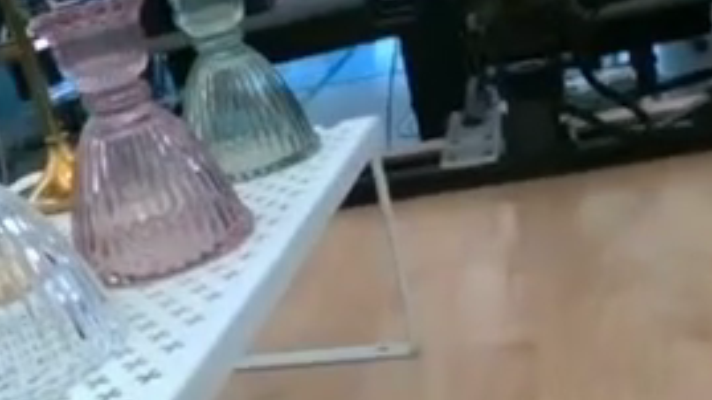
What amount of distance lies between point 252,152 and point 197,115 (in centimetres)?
3.4

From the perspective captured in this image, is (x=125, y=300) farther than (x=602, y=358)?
No

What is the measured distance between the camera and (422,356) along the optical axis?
487 millimetres

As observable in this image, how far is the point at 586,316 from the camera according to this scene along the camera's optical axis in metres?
0.490

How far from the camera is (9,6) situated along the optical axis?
405 millimetres

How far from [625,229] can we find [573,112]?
17.8cm

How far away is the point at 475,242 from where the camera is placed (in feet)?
2.081

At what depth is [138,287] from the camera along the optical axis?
28.5 centimetres

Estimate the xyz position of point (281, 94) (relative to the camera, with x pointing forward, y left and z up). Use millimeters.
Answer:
(407, 35, 48)

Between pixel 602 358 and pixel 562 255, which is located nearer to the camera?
pixel 602 358

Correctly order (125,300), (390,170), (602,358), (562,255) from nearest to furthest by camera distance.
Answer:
(125,300)
(602,358)
(562,255)
(390,170)

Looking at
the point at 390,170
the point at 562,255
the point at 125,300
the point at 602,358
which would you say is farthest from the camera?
the point at 390,170

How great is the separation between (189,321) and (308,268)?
0.406 metres

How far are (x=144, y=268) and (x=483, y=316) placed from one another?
27.6 centimetres

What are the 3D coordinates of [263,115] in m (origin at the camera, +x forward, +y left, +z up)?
(0.400, 0.043, 0.038)

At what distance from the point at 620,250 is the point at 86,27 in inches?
15.36

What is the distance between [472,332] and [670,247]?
150 mm

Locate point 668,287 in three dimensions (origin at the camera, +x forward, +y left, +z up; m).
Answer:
(0.501, -0.182, -0.052)

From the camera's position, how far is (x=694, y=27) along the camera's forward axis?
1106 millimetres

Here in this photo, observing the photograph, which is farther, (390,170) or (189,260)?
(390,170)

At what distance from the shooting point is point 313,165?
389mm

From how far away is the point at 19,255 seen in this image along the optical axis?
0.761 ft

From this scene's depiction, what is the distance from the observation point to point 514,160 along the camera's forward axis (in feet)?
2.435
